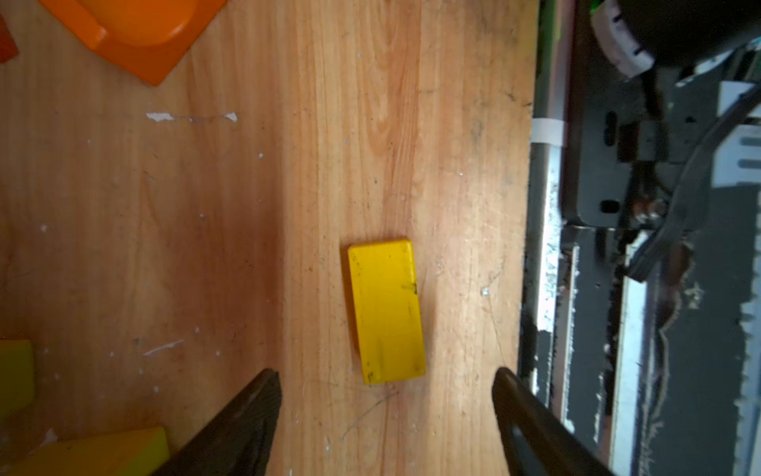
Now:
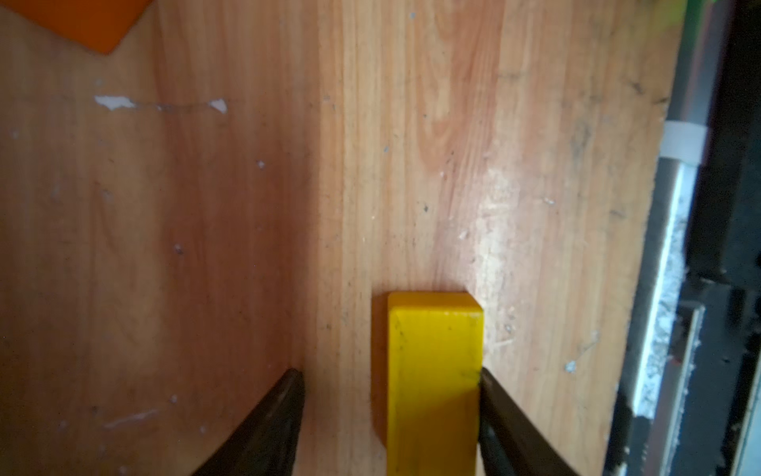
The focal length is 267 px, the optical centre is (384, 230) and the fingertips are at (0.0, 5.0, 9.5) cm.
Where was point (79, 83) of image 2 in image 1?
[136, 105]
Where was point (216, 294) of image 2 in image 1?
[228, 249]
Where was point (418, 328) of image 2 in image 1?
[368, 258]
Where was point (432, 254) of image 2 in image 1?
[382, 214]
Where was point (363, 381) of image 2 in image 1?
[337, 309]
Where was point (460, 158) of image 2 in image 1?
[397, 146]
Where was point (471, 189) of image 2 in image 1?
[406, 167]
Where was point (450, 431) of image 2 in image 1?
[401, 329]
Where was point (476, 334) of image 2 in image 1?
[407, 257]
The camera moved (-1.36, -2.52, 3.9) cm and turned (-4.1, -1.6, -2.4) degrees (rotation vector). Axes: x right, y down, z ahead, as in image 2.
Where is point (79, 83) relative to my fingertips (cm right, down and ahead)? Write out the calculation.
In image 1: (136, 105)
Lens distortion: small
Corrected for the turn = (136, 105) rotated by (4.1, 1.6, 2.4) degrees = (146, 74)
Parallax in x = 146 − 79 = 67 px
Pixels from centre = 146 − 384 = -238 px
Depth = (focal length × move right − pixels from centre × move ahead) / parallax = (267 × (-1.36) − (-238) × 3.9) / 67 = (-363.12 − (-928.2)) / 67 = 565.08 / 67 = 8.4 cm
Right of the camera ≈ -9.7 cm
Down from the camera ≈ -4.4 cm
From the fingertips = (right, down, depth) − fingertips = (-9.7, -4.4, 8.4) − (0.0, 5.0, 9.5) = (-9.7, -9.4, -1.1) cm
If I closed now, would that point be between the fingertips? no
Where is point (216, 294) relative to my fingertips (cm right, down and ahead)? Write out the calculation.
In image 1: (228, 249)
Lens distortion: small
Corrected for the turn = (228, 249) rotated by (4.1, 1.6, 2.4) degrees = (238, 223)
Parallax in y = 223 − 294 = -71 px
Pixels from centre = 223 − 230 = -7 px
Depth = (focal length × move down − pixels from centre × move ahead) / parallax = (267 × (-2.52) − (-7) × 3.9) / (-71) = (-672.84 − (-27.3)) / (-71) = -645.54 / (-71) = 9.1 cm
Right of the camera = (x − centre x) × depth / focal length = (216 − 384) × 9.1 / 267 = -5.7 cm
Down from the camera = (y − centre y) × depth / focal length = (294 − 230) × 9.1 / 267 = 2.2 cm
From the fingertips = (right, down, depth) − fingertips = (-5.7, 2.2, 9.1) − (0.0, 5.0, 9.5) = (-5.7, -2.8, -0.4) cm
If I closed now, would that point be between the fingertips? no
